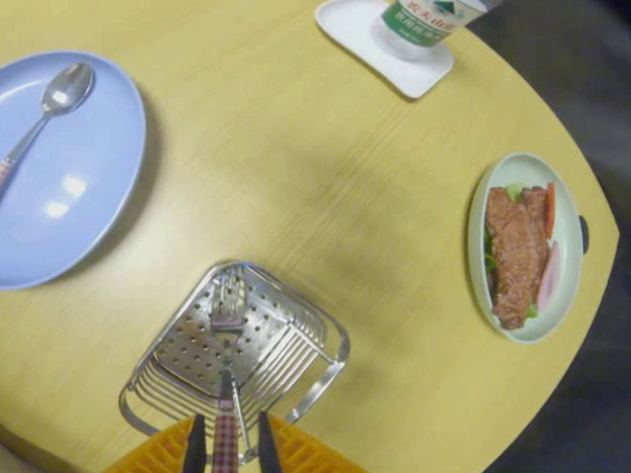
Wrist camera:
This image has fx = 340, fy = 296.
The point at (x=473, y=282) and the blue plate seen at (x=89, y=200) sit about 31.3 cm from each other.
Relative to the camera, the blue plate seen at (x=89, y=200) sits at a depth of 19.9 cm.
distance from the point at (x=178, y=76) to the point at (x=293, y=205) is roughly 15.1 cm
